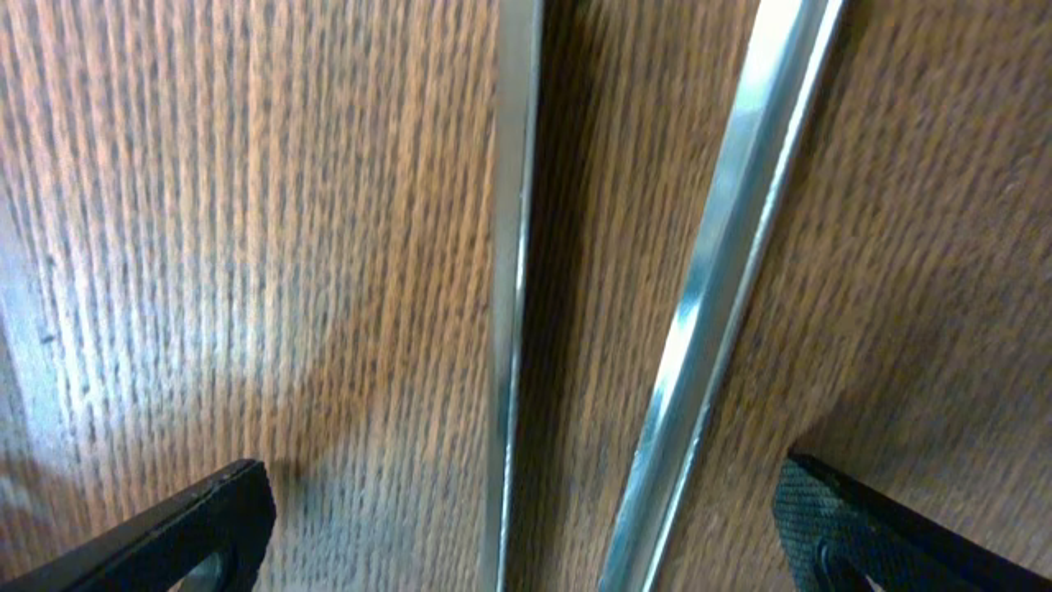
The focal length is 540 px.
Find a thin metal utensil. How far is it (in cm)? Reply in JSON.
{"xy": [794, 25], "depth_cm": 7.0}
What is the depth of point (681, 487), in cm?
9.7
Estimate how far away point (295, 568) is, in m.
0.11
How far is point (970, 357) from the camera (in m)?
0.09
